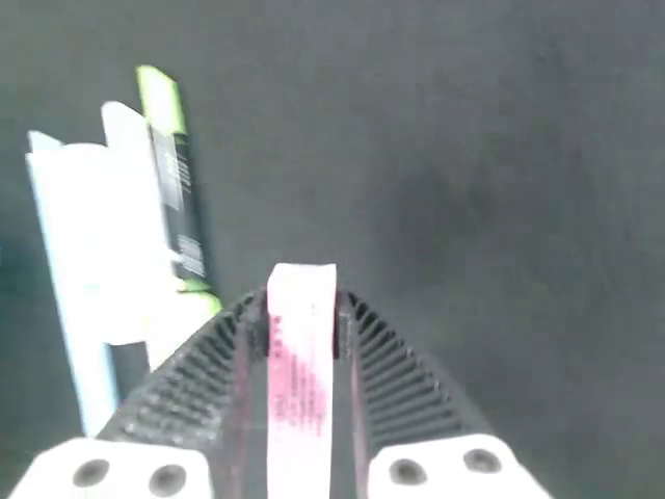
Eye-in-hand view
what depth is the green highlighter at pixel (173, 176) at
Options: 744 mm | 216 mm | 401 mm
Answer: 216 mm
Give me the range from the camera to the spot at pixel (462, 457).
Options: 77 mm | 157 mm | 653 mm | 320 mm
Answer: 77 mm
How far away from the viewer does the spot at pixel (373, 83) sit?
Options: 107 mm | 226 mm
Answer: 226 mm
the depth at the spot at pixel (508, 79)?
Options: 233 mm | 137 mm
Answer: 233 mm
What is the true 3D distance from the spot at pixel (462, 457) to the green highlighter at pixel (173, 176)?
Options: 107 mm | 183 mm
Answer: 183 mm
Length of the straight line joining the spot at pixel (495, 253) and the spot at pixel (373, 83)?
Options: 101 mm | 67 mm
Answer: 101 mm
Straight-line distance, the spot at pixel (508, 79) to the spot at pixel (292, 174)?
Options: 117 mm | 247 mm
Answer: 117 mm
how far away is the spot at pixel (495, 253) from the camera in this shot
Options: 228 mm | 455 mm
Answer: 228 mm
